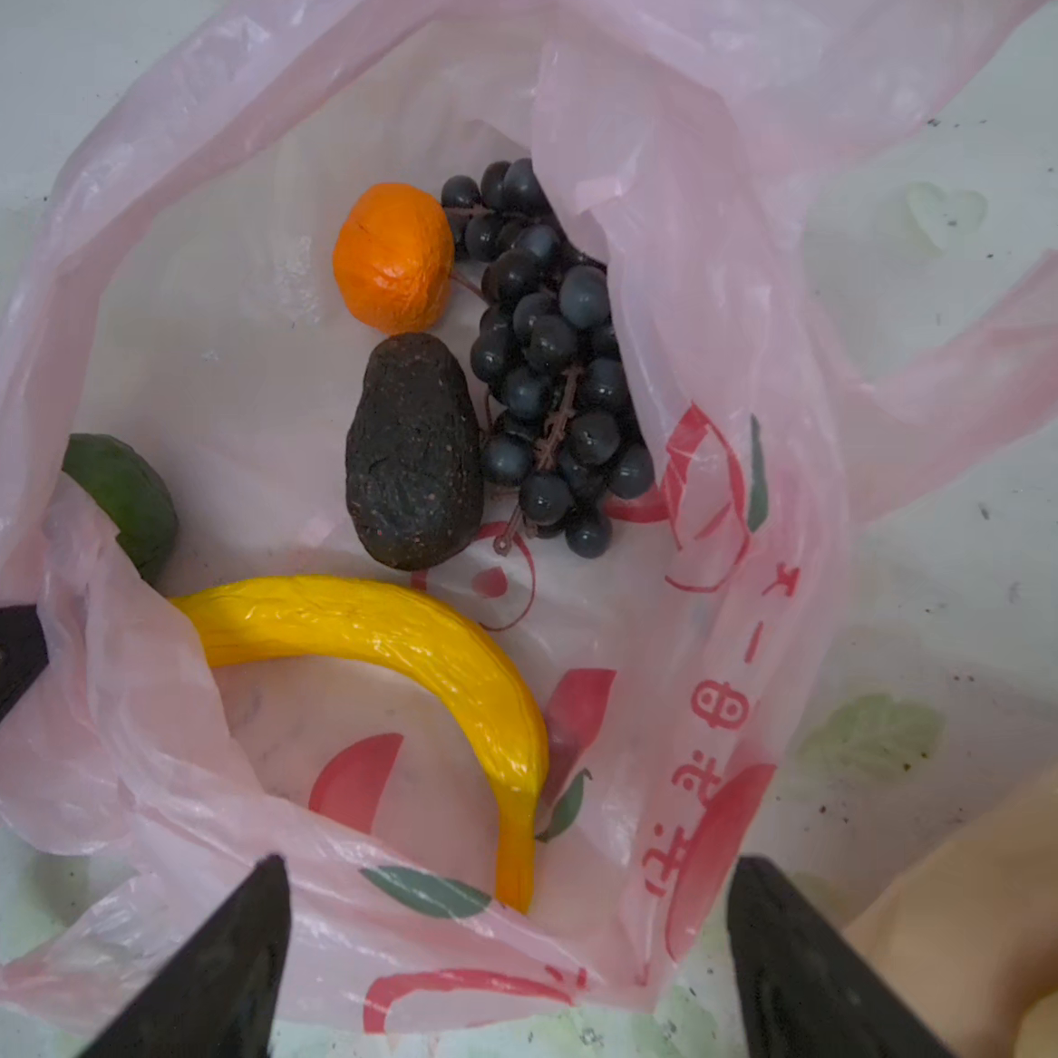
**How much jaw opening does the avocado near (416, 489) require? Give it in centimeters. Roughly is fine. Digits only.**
5

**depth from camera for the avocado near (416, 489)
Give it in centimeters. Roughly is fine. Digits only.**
21

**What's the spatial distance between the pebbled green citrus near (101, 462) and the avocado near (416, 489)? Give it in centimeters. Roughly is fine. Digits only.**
12

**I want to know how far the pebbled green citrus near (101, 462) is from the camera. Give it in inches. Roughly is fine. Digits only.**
9

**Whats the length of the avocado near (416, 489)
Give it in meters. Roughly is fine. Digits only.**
0.08

